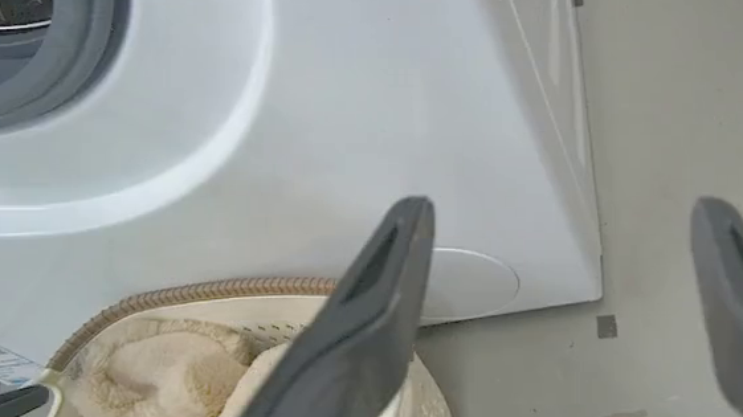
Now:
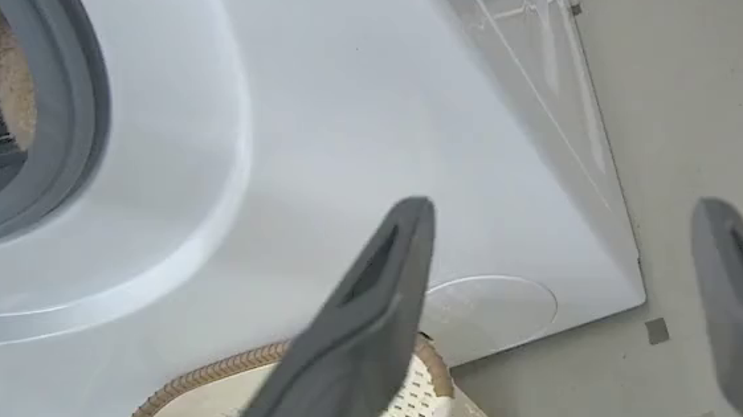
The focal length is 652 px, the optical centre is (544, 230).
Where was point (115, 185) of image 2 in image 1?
[115, 102]
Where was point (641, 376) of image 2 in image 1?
[584, 366]
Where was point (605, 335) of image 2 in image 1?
[557, 323]
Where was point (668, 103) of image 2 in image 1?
[654, 111]
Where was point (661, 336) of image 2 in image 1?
[609, 332]
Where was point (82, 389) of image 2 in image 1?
[35, 291]
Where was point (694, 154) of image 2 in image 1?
[671, 164]
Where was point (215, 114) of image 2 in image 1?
[231, 50]
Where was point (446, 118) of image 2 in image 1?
[457, 97]
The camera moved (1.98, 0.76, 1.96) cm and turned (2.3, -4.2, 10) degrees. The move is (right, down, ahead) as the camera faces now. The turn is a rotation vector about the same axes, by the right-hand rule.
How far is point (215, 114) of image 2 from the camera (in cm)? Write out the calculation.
Same point in image 1: (231, 50)
Lens distortion: small
Without the rotation = (231, 50) rotated by (-2.3, 4.2, -10) degrees = (267, 134)
Disparity in x = 267 - 215 = 52 px
Pixels from centre = 267 - 544 = -277 px
Depth = (focal length * move right - pixels from centre * move ahead) / disparity = (652 * 1.98 - (-277) * 1.96) / 52 = (1290.96 - (-542.92)) / 52 = 1833.88 / 52 = 35.3 cm
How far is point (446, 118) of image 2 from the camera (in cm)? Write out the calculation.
Same point in image 1: (457, 97)
Lens distortion: small
Without the rotation = (457, 97) rotated by (-2.3, 4.2, -10) degrees = (486, 138)
Disparity in x = 486 - 446 = 40 px
Pixels from centre = 486 - 544 = -58 px
Depth = (focal length * move right - pixels from centre * move ahead) / disparity = (652 * 1.98 - (-58) * 1.96) / 40 = (1290.96 - (-113.68)) / 40 = 1404.64 / 40 = 35.1 cm
